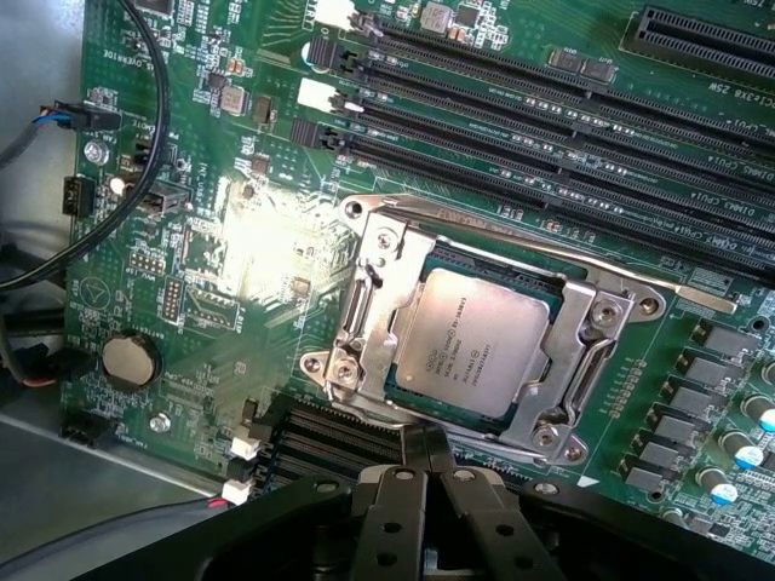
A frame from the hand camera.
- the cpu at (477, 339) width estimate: 0.04 m
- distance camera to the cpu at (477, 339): 0.15 m
